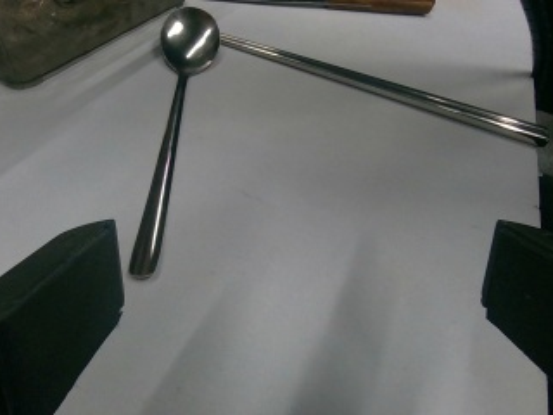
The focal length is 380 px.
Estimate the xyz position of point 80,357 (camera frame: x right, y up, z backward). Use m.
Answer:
(-0.038, -0.029, -0.072)

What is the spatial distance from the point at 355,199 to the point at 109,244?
12.5cm

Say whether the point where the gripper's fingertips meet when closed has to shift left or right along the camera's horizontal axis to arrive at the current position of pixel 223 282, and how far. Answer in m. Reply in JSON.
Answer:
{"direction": "left", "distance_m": 0.027}

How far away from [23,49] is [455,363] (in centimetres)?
23.7

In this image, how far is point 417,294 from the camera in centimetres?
15.3

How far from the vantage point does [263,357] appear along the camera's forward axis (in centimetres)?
12.8

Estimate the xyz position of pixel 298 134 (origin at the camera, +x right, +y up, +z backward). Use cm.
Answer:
(1.2, 4.0, -20.5)

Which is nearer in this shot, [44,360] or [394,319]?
[44,360]

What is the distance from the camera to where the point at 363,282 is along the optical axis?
15.3 cm

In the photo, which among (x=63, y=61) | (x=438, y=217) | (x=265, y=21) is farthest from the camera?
(x=265, y=21)

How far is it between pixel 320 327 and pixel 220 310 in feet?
0.122

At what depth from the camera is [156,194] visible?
16.2cm

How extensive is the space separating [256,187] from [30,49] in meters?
0.134

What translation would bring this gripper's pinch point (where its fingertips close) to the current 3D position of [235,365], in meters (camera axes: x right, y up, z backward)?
(-0.021, -0.045, -0.011)

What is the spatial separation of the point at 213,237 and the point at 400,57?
0.211 meters

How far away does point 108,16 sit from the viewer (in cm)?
21.8

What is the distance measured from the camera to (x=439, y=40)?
1.013 ft

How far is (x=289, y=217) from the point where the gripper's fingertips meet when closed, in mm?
55

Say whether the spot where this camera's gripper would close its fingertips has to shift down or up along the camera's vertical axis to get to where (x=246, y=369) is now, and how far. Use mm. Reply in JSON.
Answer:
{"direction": "down", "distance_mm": 46}

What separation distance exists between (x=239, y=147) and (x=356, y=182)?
0.062m

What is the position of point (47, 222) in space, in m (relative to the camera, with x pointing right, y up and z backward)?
(-0.091, -0.006, -0.147)

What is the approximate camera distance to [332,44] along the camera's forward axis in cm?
27.6

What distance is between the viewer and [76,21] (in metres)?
0.200

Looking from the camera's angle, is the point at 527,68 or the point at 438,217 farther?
the point at 527,68

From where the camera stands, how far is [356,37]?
29.0cm

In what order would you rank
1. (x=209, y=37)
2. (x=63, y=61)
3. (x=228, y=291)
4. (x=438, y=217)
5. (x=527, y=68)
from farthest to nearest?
(x=527, y=68), (x=209, y=37), (x=63, y=61), (x=438, y=217), (x=228, y=291)

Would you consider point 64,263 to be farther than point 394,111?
No
